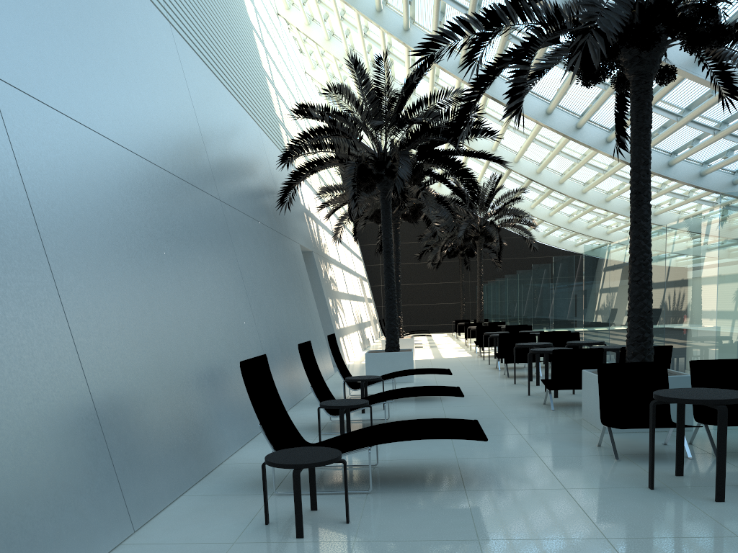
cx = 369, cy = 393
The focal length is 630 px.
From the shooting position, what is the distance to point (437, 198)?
60.1 feet

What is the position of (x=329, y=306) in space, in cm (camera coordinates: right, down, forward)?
(-113, -245, 1772)

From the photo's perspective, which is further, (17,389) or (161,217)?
(161,217)

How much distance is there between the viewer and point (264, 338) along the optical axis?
9628 millimetres

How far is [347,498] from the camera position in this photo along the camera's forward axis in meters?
4.54

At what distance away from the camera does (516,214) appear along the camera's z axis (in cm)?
2577

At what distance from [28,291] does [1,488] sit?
1.36m

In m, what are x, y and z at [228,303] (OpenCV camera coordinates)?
(-1.85, -1.18, 8.28)

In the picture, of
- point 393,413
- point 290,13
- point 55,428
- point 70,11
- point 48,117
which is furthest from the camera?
point 290,13

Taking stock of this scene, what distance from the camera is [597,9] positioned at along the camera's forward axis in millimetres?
5760

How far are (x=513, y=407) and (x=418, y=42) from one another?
13.7m

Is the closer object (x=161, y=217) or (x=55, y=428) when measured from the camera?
(x=55, y=428)

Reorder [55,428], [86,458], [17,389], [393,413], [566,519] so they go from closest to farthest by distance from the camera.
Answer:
[17,389], [55,428], [86,458], [566,519], [393,413]

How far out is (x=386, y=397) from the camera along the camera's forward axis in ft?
26.2

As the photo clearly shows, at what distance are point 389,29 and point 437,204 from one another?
17.3ft

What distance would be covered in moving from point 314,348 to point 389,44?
1333 centimetres

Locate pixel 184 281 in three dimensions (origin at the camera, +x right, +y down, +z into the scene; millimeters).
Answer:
(-2012, -1214, 6838)

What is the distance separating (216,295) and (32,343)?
402 cm

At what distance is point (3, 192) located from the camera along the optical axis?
4030 mm

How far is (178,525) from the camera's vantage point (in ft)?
15.3

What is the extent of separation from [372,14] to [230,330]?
14.6 metres

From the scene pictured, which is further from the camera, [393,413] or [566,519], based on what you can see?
[393,413]

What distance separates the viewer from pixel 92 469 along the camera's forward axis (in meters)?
4.23
